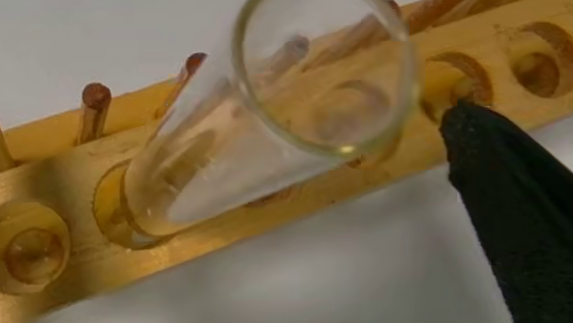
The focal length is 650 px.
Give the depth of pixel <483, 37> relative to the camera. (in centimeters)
19 cm
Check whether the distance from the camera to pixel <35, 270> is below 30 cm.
Yes
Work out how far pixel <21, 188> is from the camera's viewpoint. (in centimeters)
14 cm
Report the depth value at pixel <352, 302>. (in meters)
0.26 m
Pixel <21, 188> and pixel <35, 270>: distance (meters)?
0.02 m
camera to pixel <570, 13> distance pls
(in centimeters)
20 cm
